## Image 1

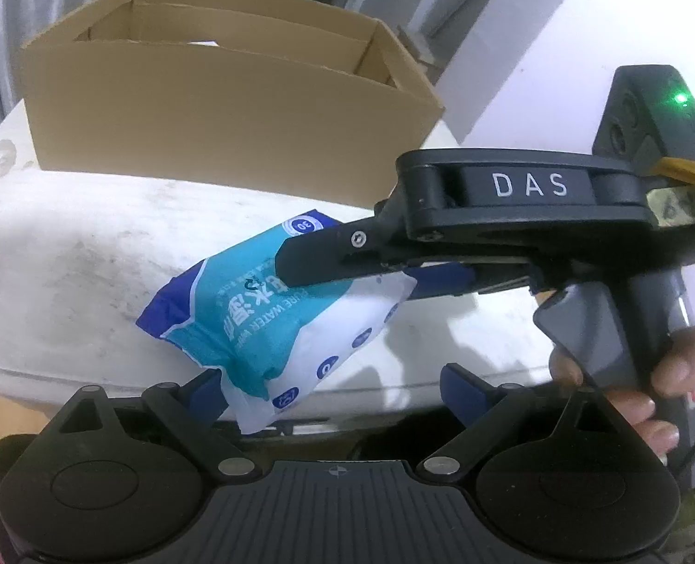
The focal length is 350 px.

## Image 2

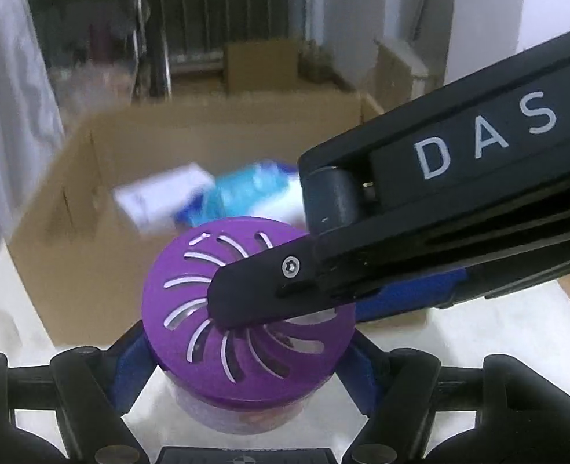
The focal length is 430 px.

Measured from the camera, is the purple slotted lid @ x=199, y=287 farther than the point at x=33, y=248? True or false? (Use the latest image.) False.
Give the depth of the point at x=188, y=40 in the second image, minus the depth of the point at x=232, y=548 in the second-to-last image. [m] 2.173 m.
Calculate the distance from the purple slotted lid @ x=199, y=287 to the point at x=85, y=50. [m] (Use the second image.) 1.337 m.
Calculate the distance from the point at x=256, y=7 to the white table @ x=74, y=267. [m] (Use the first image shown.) 0.321 m.
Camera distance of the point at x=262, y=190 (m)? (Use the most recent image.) 0.349 m.
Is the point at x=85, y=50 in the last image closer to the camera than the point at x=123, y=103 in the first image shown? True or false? False.
